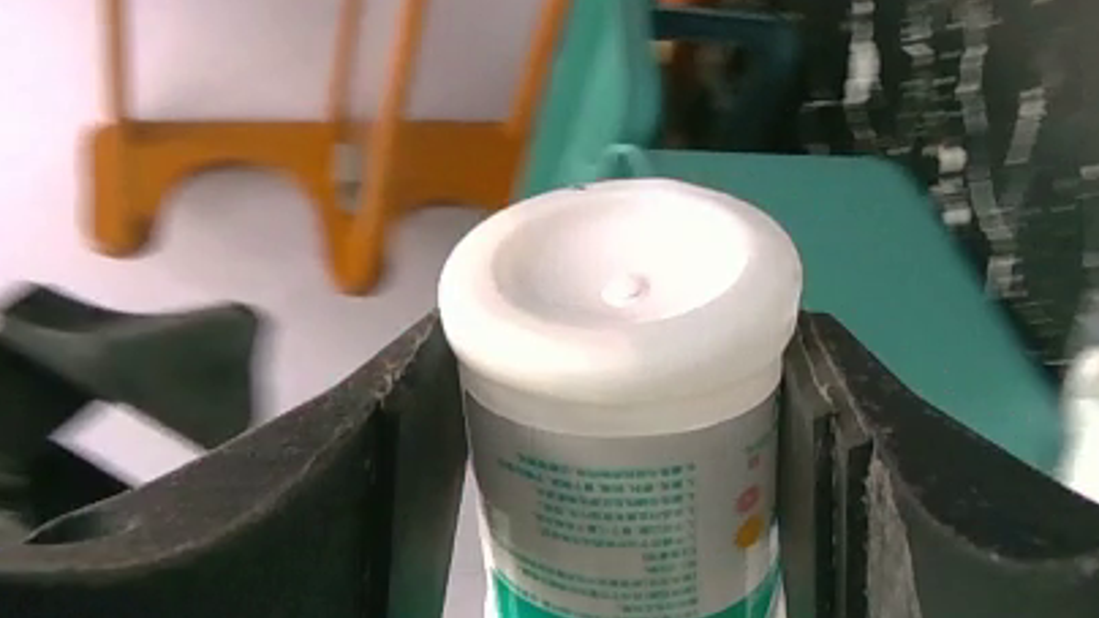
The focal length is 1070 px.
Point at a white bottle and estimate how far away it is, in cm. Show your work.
Pixel: (618, 314)
Opposite edges: (482, 513), (771, 513)
Size in the image = 771 - 482 = 289 px
Actual size: about 3.6 cm
Distance = focal length * actual size / size in the image = 1070 * 3.6 / 289 = 13.3 cm
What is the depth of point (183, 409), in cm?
33.4
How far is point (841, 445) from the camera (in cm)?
10.0
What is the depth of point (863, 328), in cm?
35.6
